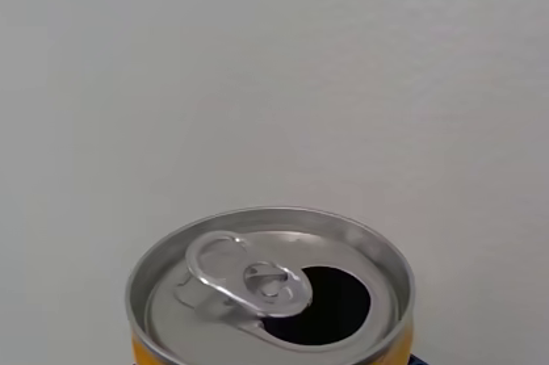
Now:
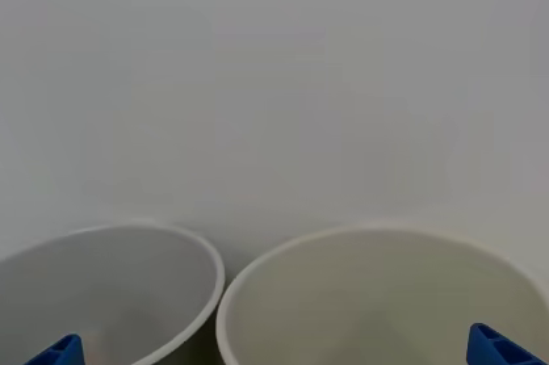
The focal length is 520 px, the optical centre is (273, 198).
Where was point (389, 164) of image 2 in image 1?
out of view
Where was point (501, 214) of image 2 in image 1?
out of view
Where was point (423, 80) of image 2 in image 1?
out of view
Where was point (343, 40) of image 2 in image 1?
out of view
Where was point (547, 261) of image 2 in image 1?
out of view
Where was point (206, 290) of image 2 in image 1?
out of view
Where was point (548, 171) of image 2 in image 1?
out of view
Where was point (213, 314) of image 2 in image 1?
out of view
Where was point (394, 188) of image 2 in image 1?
out of view
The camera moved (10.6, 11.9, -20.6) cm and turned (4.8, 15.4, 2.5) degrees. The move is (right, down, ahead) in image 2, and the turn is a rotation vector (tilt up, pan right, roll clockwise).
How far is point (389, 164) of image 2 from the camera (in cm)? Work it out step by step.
In image 1: out of view, so can't triangulate
Depth by eye ≈ 39.7 cm
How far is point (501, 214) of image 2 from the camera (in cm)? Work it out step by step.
In image 1: out of view, so can't triangulate
Depth by eye ≈ 39.6 cm
